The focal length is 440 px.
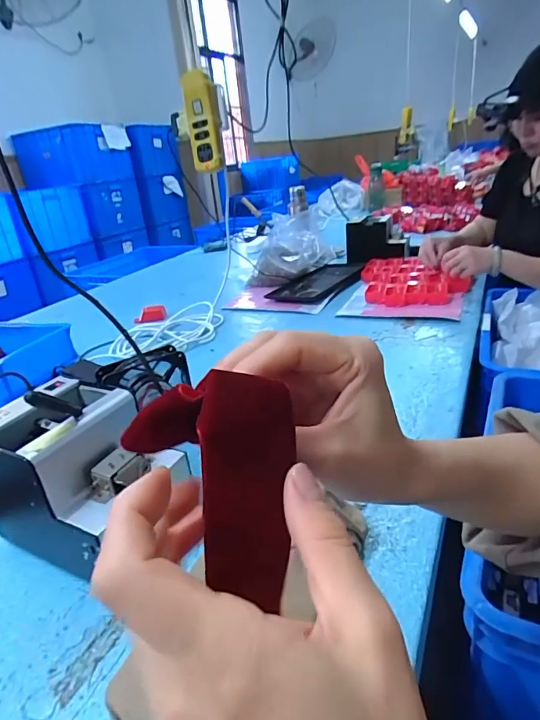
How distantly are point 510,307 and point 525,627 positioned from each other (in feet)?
2.757

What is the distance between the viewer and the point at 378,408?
20.7 centimetres

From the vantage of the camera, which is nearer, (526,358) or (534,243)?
(526,358)

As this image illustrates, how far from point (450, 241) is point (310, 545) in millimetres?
1116

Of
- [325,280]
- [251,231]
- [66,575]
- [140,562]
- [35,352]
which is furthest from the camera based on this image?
[251,231]

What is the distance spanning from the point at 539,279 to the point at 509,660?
837 millimetres

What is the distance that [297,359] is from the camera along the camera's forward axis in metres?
0.189

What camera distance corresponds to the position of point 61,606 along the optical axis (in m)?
0.407

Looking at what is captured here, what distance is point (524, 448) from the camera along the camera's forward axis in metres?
0.288

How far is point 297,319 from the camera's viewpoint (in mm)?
1031

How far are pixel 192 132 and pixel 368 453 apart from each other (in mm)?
854

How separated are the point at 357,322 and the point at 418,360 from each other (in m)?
0.220

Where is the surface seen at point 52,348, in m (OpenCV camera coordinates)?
(-0.402, -0.021, 0.818)

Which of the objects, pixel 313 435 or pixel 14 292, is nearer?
pixel 313 435

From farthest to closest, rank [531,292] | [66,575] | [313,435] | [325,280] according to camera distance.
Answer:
[325,280] → [531,292] → [66,575] → [313,435]

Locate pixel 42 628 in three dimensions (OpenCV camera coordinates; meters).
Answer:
(-0.201, 0.238, 0.391)

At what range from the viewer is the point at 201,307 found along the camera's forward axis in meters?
1.074

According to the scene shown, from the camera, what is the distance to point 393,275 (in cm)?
115.4

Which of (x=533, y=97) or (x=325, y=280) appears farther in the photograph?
(x=325, y=280)

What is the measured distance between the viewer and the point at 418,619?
1.193 ft

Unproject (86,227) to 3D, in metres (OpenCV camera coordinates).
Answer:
(-1.068, -0.772, 2.570)

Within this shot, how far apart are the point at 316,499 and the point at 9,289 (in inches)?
95.90

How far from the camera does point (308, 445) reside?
18.4 cm
